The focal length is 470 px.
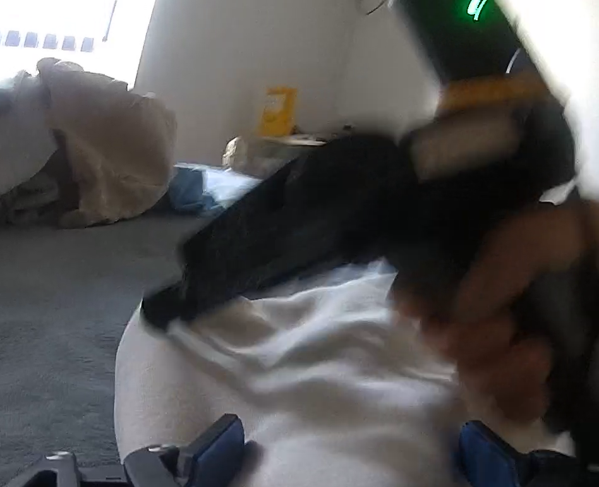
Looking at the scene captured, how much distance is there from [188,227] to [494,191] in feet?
1.797

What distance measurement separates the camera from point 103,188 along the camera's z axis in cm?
59.1

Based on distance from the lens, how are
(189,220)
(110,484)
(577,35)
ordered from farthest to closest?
(577,35), (189,220), (110,484)

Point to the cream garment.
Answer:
(347, 392)

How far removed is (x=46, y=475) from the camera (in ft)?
0.260

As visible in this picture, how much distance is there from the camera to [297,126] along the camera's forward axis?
2597 millimetres

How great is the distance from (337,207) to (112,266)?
0.334m

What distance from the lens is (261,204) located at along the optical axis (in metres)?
0.151

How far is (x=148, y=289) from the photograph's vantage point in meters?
0.371

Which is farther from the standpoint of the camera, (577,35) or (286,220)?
(577,35)

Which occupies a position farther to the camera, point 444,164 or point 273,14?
point 273,14

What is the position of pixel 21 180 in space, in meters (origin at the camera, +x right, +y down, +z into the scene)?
(-0.332, -0.087, 0.495)

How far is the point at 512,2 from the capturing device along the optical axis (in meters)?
1.864

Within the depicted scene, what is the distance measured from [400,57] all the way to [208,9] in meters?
1.046

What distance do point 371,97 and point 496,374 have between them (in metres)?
2.556

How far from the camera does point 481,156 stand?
0.424 feet

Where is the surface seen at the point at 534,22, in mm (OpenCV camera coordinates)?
(1000, -1045, 1779)

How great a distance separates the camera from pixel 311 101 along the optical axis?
8.653 ft
